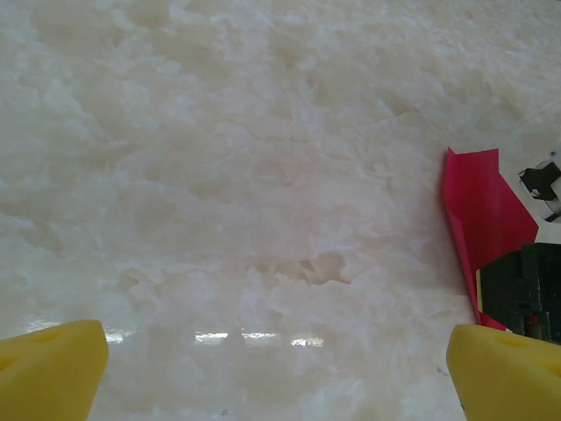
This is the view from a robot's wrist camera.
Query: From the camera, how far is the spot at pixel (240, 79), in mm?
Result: 315 millimeters
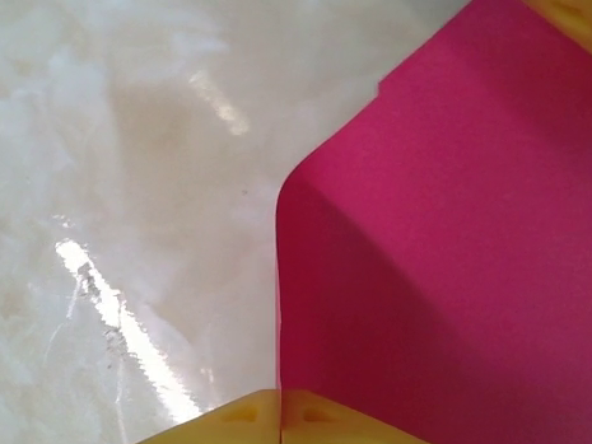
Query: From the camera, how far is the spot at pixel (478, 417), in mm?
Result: 107 millimeters
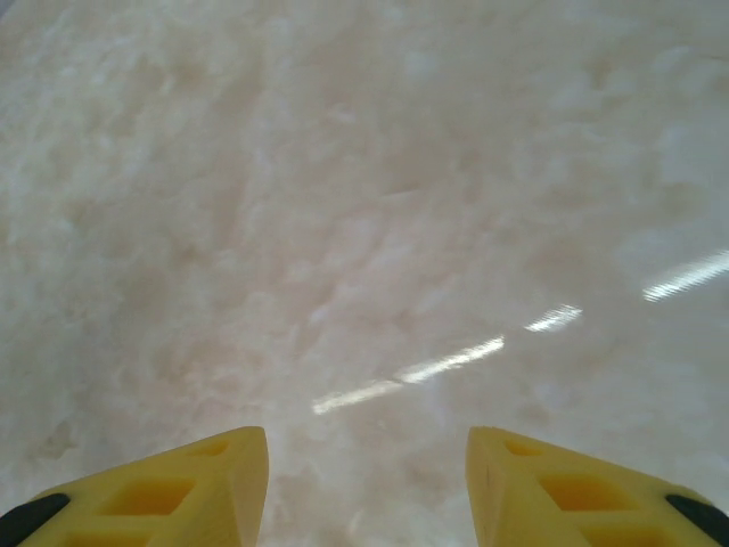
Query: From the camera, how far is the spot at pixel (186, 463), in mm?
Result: 73 millimeters
